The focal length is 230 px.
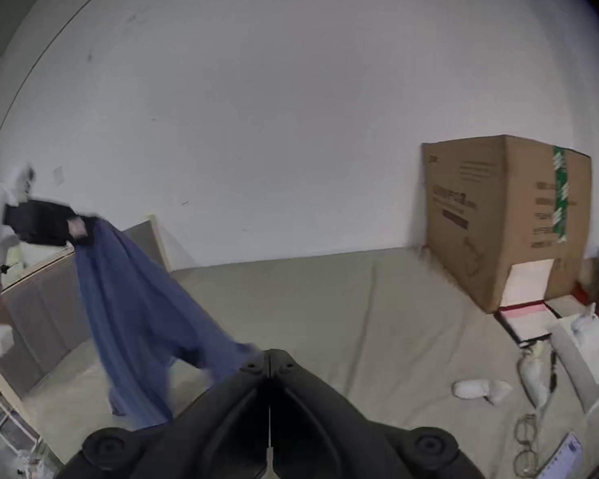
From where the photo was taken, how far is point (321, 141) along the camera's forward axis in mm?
1021

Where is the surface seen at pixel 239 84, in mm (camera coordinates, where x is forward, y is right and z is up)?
(959, -266, 778)

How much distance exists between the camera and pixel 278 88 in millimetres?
954

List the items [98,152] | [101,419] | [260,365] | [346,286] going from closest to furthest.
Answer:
[260,365] < [101,419] < [346,286] < [98,152]

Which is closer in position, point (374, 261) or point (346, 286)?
point (346, 286)

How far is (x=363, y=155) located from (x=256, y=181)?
52.7cm

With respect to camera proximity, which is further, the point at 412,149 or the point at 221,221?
the point at 221,221

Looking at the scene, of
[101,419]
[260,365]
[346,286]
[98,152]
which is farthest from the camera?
[98,152]

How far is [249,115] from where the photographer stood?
101.0cm

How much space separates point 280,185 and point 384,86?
710 millimetres

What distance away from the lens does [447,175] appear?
77.7cm

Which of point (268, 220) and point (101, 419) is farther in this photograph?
point (268, 220)

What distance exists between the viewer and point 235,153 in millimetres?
1075

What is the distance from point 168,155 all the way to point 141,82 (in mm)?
547

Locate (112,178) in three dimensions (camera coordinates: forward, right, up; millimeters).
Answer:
(1180, -1247, 455)

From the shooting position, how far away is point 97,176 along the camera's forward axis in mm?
1186

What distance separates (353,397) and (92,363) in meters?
0.826

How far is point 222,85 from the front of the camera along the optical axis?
963 millimetres

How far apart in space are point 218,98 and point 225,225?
0.686 meters

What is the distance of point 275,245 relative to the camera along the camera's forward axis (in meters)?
1.202

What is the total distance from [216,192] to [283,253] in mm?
485

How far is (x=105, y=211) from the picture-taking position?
1265mm

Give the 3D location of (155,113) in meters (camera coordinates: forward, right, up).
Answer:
(1.028, -0.797, 0.760)
